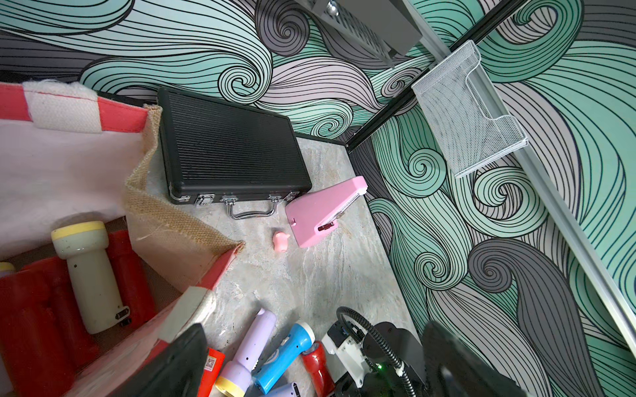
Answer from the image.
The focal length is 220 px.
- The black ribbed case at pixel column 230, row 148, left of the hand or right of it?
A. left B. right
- A
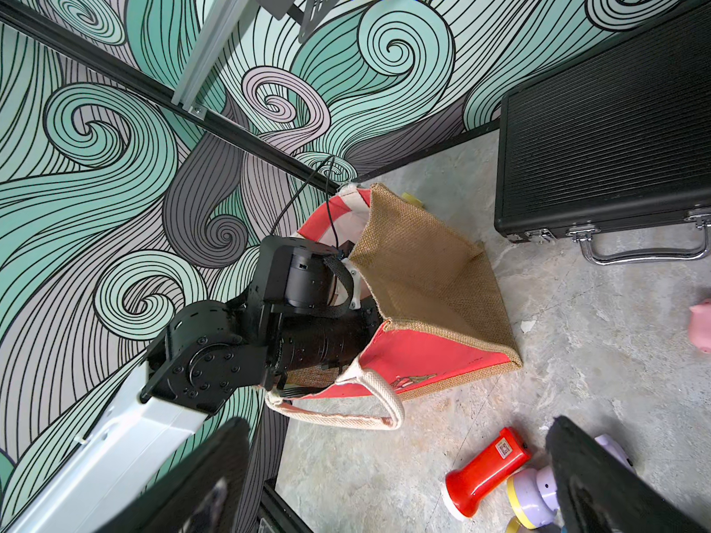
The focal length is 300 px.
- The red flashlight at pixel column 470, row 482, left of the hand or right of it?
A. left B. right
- B
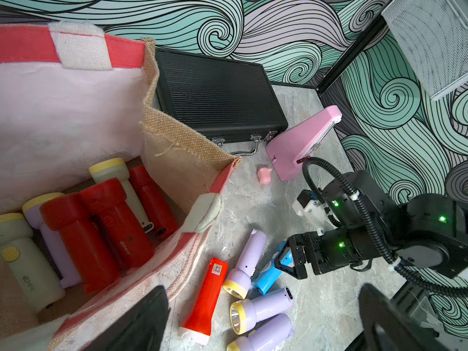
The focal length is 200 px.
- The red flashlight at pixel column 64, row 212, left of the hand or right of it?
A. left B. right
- A
